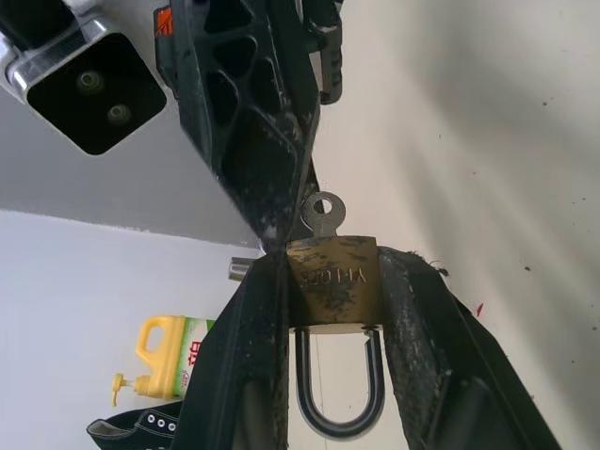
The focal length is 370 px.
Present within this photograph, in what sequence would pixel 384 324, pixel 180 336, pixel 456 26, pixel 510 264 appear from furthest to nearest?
pixel 180 336 > pixel 456 26 > pixel 510 264 > pixel 384 324

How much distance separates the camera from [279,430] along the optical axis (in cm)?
6.2

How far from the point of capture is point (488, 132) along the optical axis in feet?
0.626

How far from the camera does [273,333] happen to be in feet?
0.210

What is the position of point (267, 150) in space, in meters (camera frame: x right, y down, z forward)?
(-0.007, -0.017, 0.083)

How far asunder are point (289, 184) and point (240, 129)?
1.6 cm

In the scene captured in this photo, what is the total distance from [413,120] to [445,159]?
0.057m

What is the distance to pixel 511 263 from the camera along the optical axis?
6.40 inches

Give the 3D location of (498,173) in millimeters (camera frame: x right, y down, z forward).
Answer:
(96, -25, 179)

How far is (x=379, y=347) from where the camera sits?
0.319 feet

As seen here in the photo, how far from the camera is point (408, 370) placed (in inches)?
2.79

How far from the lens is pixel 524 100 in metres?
0.172

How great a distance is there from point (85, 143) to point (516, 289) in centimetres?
18.2

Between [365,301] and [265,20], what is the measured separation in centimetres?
6.7

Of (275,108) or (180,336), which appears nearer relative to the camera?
(275,108)

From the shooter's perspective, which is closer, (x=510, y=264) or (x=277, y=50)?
(x=277, y=50)

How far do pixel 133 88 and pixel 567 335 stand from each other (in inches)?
7.23

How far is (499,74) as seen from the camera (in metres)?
0.190

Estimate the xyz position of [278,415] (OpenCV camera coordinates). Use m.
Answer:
(-0.004, 0.031, 0.061)

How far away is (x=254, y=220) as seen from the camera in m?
0.088

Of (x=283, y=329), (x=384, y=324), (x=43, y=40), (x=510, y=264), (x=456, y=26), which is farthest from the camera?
(x=456, y=26)

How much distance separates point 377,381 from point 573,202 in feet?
0.351

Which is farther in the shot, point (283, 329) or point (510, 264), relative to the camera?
point (510, 264)
